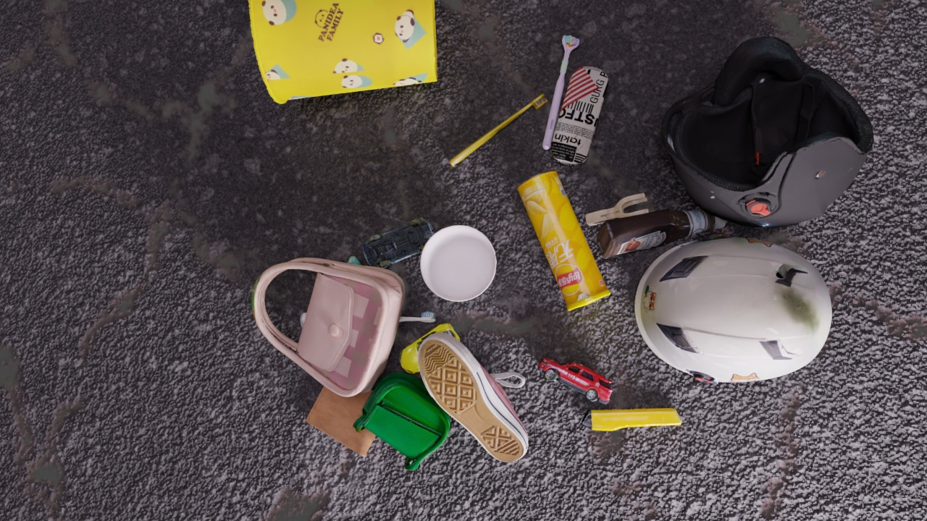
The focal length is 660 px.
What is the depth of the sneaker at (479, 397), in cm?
102.5
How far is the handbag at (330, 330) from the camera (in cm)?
103.5
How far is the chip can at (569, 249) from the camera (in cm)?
103.7
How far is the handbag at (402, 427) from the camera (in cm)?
103.3
